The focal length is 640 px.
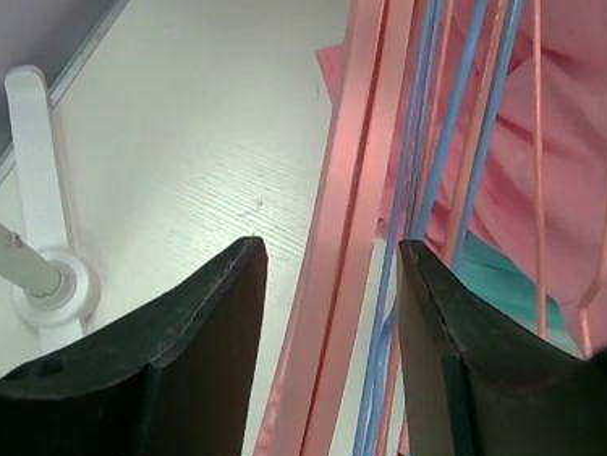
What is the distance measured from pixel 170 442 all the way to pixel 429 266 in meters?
0.059

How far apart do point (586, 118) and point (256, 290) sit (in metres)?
0.355

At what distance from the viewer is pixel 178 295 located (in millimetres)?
107

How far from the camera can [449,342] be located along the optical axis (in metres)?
0.085

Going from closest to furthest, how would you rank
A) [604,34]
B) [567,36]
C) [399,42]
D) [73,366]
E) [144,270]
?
[73,366]
[399,42]
[604,34]
[567,36]
[144,270]

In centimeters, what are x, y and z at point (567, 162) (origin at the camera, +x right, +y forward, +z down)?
(18.8, 43.6, -4.7)

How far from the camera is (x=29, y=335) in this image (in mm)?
494

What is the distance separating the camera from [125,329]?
0.093 meters

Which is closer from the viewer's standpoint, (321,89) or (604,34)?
(604,34)

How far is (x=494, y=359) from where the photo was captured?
77mm

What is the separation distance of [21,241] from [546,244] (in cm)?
32.6

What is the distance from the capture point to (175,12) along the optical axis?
57.9cm

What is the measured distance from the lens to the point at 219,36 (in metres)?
0.575

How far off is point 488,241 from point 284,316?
0.169 meters

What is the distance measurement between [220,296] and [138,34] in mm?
518

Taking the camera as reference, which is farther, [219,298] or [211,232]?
[211,232]

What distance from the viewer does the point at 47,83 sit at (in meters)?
0.552

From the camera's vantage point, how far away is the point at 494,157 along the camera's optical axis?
49.1 cm

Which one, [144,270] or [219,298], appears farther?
[144,270]

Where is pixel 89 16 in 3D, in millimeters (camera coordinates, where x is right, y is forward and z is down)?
(-193, 572, -191)

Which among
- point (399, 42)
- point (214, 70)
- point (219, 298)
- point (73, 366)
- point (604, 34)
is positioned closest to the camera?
point (73, 366)

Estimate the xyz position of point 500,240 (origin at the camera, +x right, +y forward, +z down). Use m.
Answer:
(0.143, 0.449, 0.009)

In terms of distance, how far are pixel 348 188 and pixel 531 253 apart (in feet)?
1.003
